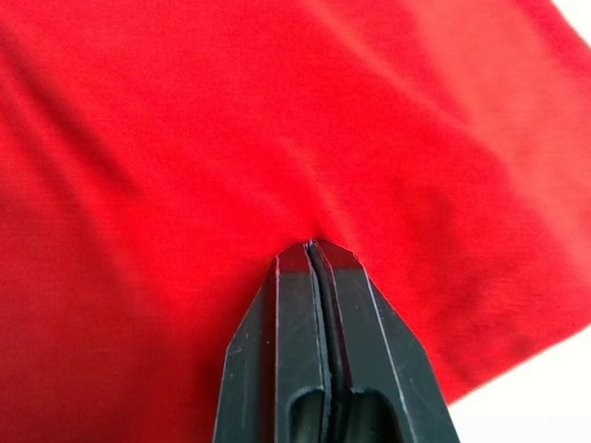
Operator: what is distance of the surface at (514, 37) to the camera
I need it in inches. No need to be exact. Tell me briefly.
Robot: The range from the camera to the surface at (514, 37) is 5 inches.
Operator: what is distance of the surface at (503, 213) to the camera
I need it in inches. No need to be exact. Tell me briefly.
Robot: The range from the camera to the surface at (503, 213) is 4 inches.
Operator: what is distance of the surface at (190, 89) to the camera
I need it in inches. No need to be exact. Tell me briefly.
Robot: The range from the camera to the surface at (190, 89) is 4 inches.
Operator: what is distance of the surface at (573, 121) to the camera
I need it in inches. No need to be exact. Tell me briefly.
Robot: The range from the camera to the surface at (573, 121) is 5 inches.
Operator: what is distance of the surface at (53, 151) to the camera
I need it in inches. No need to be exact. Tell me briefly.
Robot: The range from the camera to the surface at (53, 151) is 3 inches.
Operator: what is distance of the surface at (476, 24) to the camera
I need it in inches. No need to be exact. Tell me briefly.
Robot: The range from the camera to the surface at (476, 24) is 5 inches.
